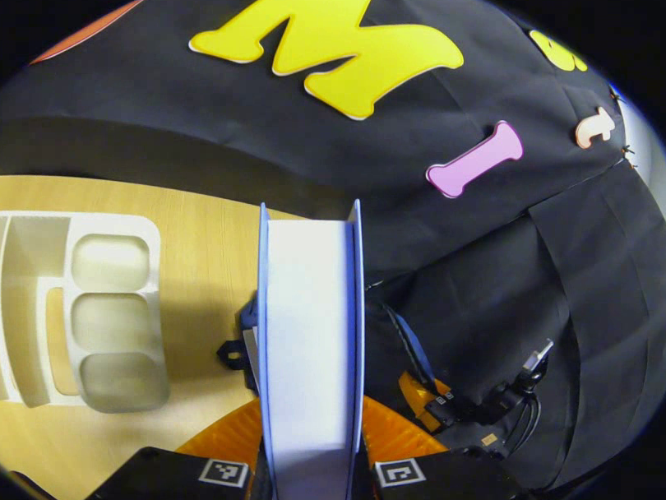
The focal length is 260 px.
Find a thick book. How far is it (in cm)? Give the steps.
Position in the image: (311, 358)
Endpoints: (255, 365), (363, 364)
Apparent size = √((363 - 255)² + (365 - 364)²) = 108 px
Real size ≈ 4.3 cm
Depth = focal length × real size / apparent size = 260 × 4.3 / 108 = 10.4 cm
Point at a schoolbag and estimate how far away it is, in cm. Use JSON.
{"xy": [240, 341], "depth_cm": 45.6}
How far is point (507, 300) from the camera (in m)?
0.691
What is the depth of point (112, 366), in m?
0.182
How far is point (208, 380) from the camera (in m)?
0.388
